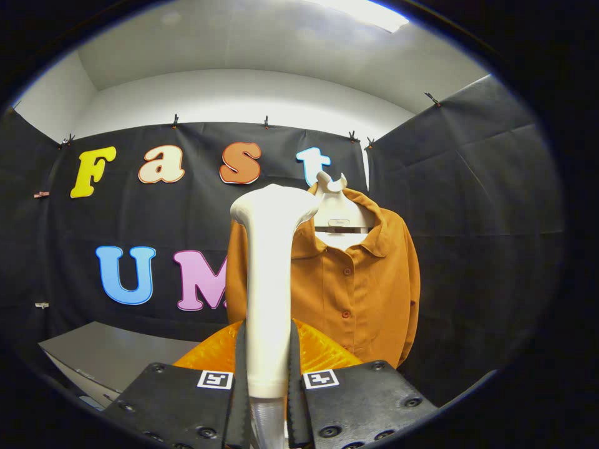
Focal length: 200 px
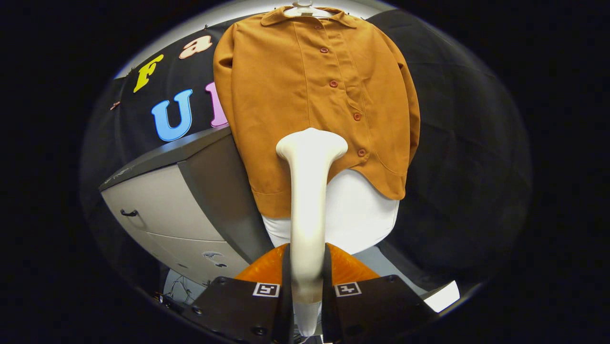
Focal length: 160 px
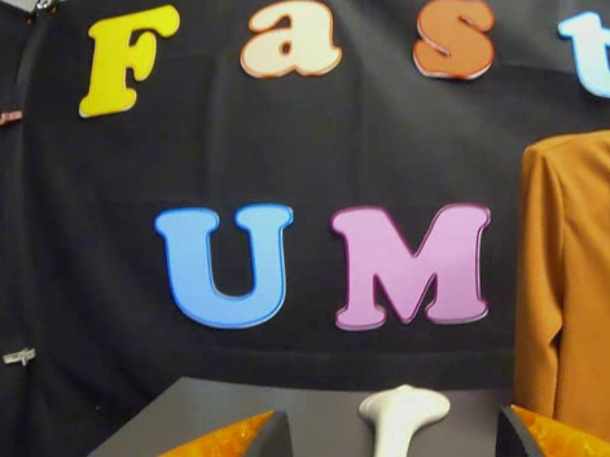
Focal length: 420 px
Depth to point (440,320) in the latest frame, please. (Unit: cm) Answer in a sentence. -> Point (440,320) in the latest frame is at a depth of 95.6 cm.
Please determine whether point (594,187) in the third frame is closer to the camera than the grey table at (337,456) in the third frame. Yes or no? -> yes
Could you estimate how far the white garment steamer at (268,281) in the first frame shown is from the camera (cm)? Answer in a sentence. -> The white garment steamer at (268,281) in the first frame shown is at a depth of 12.7 cm.
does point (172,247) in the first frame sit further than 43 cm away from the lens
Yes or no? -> yes
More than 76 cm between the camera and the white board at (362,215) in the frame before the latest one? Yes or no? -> no
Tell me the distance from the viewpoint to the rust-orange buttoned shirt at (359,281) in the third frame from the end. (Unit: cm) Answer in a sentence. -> The scene depth at the rust-orange buttoned shirt at (359,281) in the third frame from the end is 38.9 cm.
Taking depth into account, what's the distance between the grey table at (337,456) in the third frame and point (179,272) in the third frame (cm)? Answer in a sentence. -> Between the grey table at (337,456) in the third frame and point (179,272) in the third frame, the distance is 65.9 cm.
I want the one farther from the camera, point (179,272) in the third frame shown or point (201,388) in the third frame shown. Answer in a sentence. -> Out of point (179,272) in the third frame shown and point (201,388) in the third frame shown, the one further from the camera is point (179,272) in the third frame shown.
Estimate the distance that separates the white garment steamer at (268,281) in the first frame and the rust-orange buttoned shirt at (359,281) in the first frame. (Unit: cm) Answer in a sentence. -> Measured point to point, the white garment steamer at (268,281) in the first frame and the rust-orange buttoned shirt at (359,281) in the first frame are 31.2 cm apart.
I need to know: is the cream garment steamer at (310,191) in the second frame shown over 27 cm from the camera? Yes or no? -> no
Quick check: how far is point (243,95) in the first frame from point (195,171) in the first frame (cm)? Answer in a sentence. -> Measured point to point, point (243,95) in the first frame and point (195,171) in the first frame are 71.4 cm apart.
